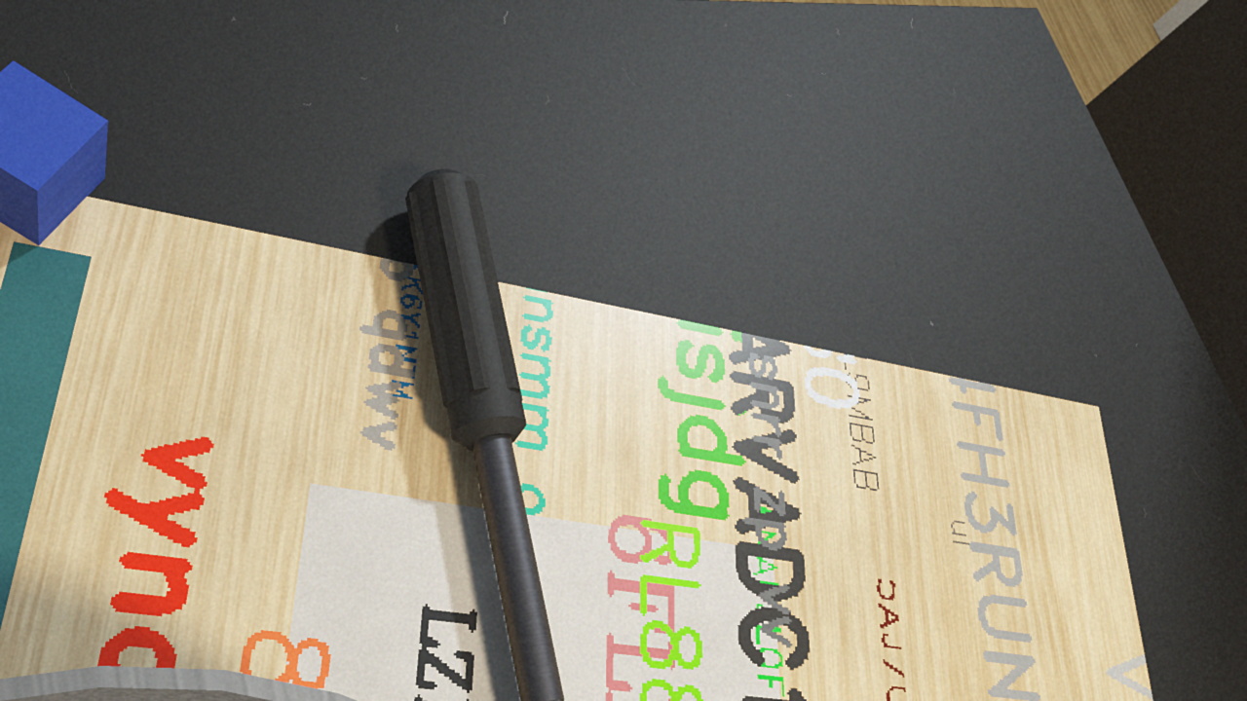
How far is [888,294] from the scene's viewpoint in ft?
1.206

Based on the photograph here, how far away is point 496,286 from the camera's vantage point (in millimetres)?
296

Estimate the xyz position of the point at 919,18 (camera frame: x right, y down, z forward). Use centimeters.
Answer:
(10.3, -11.6, 43.0)

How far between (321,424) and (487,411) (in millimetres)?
38

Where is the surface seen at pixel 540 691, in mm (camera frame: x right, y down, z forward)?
(-18, 72, 261)

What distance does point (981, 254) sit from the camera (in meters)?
0.390

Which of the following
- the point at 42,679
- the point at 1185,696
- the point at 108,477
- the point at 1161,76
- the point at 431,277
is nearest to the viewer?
the point at 42,679

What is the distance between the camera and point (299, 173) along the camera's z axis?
30.9cm

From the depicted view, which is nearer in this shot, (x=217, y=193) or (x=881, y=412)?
(x=217, y=193)

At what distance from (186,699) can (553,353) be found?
149mm

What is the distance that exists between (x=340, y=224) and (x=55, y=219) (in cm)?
6.5

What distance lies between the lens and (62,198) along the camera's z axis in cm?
27.1

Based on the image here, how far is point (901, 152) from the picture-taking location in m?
0.397

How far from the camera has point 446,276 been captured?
0.293 metres

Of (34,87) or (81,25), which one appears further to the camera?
(81,25)

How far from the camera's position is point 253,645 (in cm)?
25.6

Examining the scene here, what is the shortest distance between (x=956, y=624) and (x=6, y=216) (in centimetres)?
25.1
